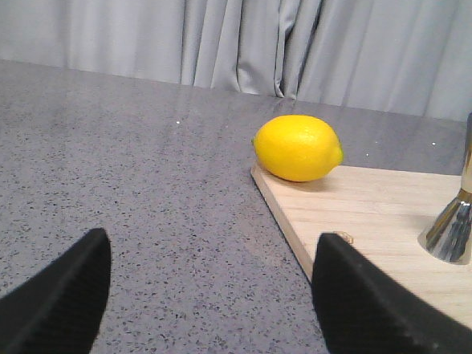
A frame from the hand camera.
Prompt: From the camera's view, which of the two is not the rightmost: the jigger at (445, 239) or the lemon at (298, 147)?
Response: The lemon.

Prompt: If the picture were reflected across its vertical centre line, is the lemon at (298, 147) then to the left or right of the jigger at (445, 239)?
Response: Right.

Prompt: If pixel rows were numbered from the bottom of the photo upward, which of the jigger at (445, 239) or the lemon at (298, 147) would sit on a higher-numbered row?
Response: The lemon.

